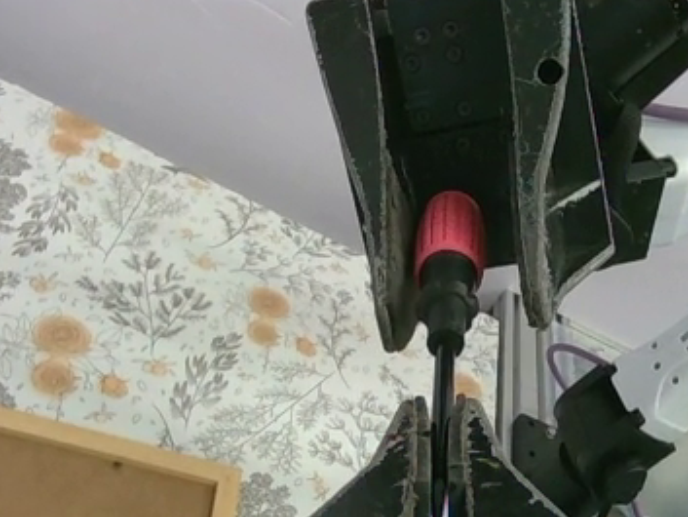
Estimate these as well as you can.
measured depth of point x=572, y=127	0.24 m
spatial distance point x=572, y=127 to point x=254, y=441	0.40 m
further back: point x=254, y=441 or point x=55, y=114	point x=55, y=114
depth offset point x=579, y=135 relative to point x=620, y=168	-0.11 m
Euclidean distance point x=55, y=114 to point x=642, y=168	0.60 m
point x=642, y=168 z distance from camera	0.37 m
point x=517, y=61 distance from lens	0.22 m
